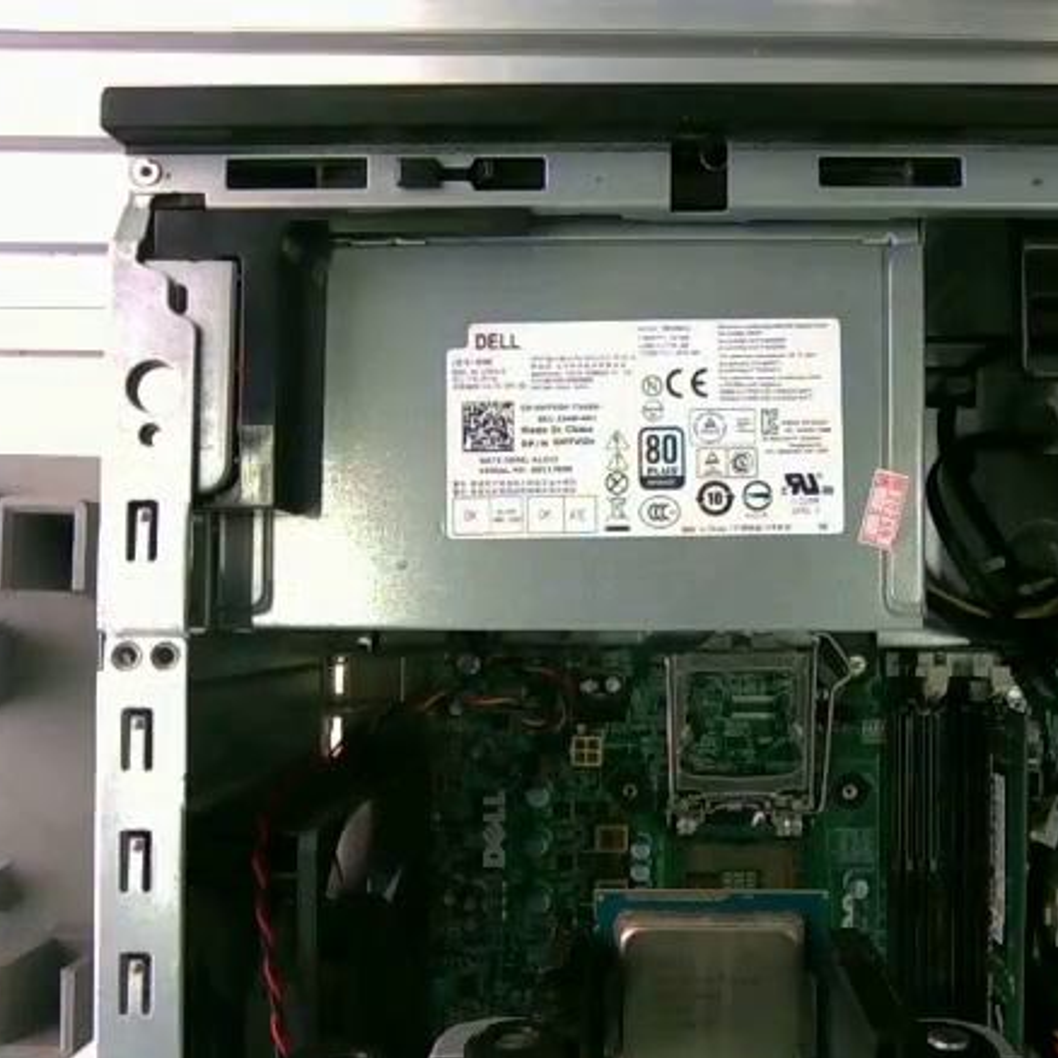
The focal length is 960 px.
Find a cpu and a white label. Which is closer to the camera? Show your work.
Cpu: at (711, 1006), depth ≈ 15.0 cm
White label: at (612, 436), depth ≈ 18.7 cm
Compare the depths: 15.0 < 18.7
Closer: cpu
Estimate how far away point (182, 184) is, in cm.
17.9
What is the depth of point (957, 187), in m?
0.179
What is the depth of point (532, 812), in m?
0.328
